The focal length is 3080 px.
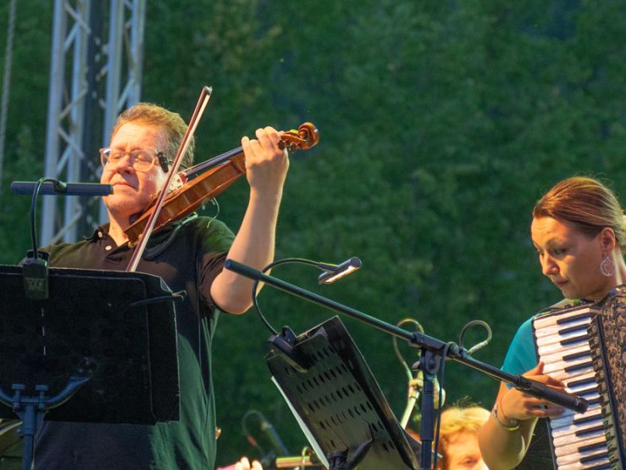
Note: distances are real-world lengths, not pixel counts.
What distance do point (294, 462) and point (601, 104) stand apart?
779 inches

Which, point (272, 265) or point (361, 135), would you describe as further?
point (361, 135)

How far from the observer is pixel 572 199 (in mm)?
7018

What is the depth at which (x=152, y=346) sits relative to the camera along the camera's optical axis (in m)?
6.02

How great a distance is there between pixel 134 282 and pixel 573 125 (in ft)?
76.3

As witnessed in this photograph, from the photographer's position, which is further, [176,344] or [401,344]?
[401,344]

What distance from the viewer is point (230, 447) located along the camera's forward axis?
90.9 ft

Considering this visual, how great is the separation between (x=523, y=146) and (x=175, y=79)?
349cm

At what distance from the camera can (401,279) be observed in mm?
26657

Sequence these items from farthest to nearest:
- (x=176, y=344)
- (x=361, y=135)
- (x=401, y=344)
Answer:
(x=361, y=135), (x=401, y=344), (x=176, y=344)

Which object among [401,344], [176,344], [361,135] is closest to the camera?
[176,344]

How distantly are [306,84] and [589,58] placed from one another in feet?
13.3

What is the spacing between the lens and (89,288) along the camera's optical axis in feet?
19.6

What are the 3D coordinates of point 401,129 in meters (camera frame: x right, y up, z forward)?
(0.81, 0.97, 28.41)

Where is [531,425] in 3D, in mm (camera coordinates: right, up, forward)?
(492, -428, 6937)

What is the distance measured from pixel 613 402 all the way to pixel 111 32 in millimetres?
8321

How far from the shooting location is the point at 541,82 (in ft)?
97.0

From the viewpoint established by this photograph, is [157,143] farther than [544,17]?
No

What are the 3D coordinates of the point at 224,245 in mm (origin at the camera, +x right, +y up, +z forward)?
(-192, -23, 6710)

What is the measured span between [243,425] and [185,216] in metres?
18.1

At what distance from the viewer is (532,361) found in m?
7.04

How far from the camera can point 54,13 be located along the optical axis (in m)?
14.3

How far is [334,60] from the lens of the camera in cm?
3068
